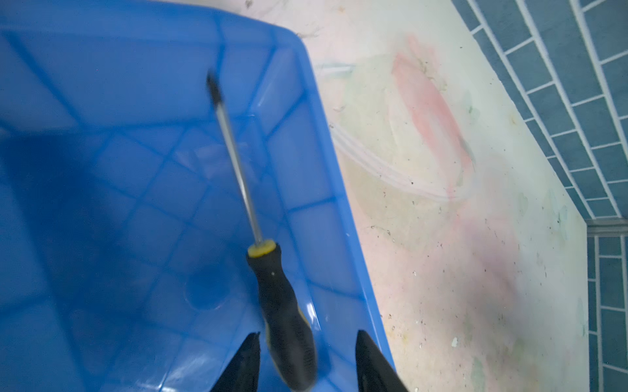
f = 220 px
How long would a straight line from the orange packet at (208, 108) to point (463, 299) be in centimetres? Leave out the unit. no orange packet visible
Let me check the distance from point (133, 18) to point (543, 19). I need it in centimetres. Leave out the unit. 50.3
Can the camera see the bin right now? yes
